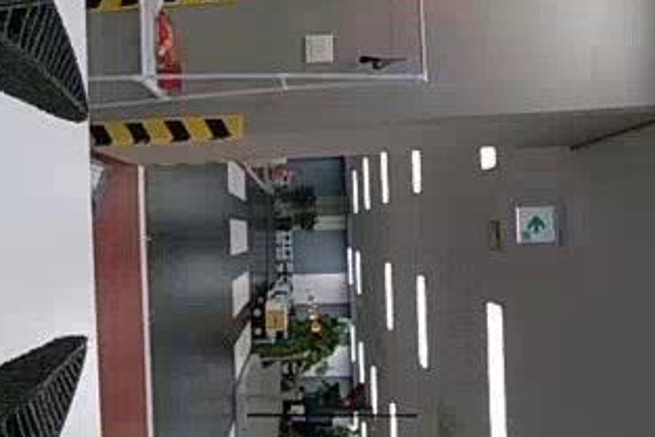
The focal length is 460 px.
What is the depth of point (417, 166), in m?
6.179
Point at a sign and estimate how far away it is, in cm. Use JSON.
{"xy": [536, 216], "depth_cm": 281.3}
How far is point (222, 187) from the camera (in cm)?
621.0
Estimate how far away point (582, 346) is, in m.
2.674
